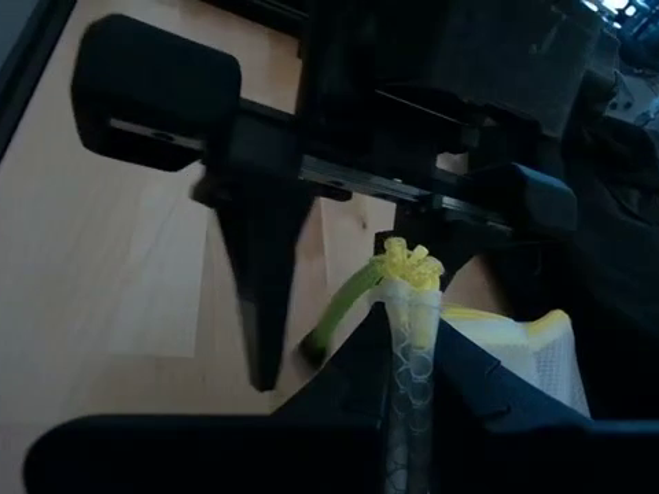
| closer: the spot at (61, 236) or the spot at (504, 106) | The spot at (504, 106) |
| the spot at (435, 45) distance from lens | 113mm |
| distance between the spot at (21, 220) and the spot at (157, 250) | 72mm |
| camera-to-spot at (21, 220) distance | 258mm |
